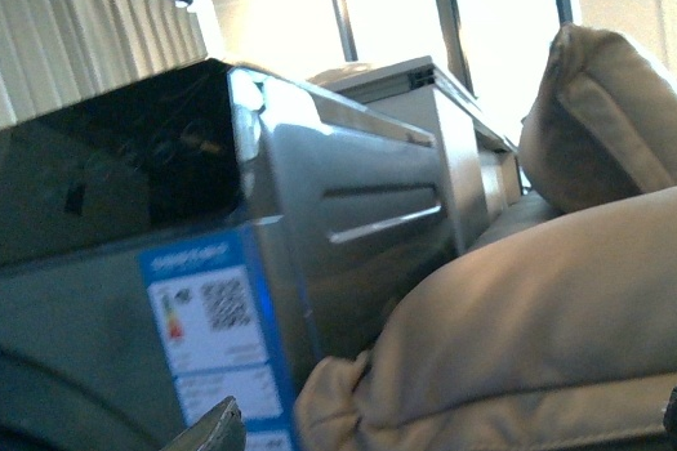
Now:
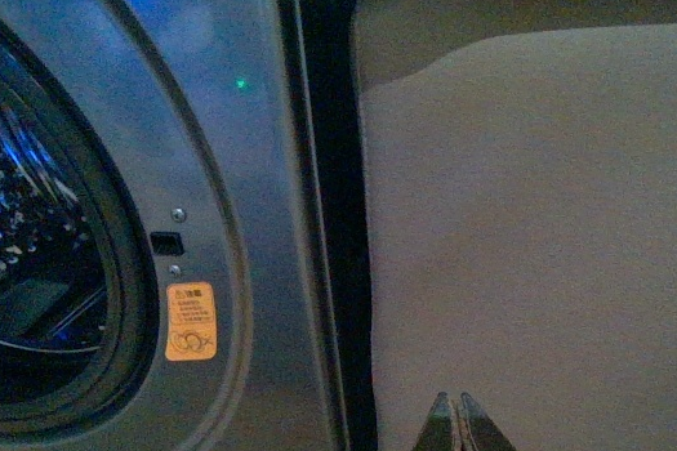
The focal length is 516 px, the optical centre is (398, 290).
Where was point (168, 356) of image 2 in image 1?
out of view
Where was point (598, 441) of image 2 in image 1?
out of view
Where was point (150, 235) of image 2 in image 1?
out of view
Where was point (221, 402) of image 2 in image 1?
out of view
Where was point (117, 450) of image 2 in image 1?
out of view
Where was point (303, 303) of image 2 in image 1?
out of view
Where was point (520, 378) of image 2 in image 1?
out of view
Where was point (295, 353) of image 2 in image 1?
out of view
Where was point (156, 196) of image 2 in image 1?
out of view
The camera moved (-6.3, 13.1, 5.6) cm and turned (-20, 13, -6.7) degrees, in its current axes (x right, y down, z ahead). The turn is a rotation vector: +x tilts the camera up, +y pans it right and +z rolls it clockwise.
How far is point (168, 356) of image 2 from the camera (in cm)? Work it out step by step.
Same point in image 1: out of view, so can't triangulate
Depth by eye: about 34.1 cm
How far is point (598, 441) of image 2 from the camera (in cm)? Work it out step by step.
Same point in image 1: out of view, so can't triangulate
Depth by eye: about 35.2 cm
